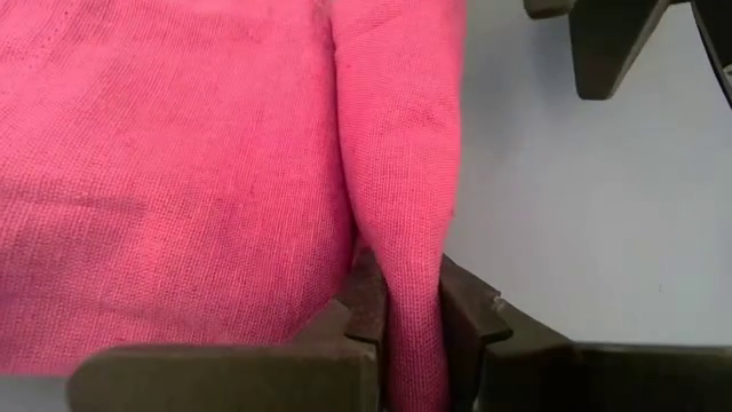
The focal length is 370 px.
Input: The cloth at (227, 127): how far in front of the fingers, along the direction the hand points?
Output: Around 2 cm forward.
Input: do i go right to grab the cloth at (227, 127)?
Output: No
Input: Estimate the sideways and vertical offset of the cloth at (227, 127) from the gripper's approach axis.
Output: You'd move 5 cm left and 4 cm up.
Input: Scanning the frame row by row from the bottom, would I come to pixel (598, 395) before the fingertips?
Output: Yes.
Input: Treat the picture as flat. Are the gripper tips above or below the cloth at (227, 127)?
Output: In the picture, the gripper tips are below the cloth at (227, 127).
